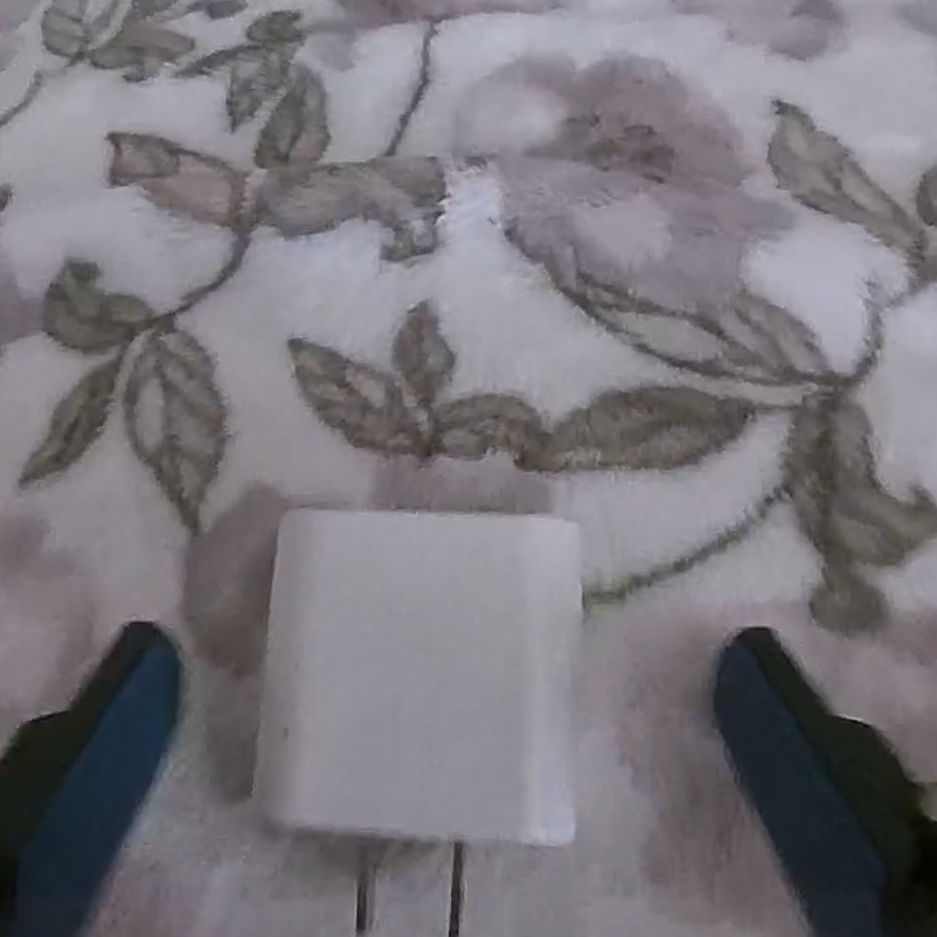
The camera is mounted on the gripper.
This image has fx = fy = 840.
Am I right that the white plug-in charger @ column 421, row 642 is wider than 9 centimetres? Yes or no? no
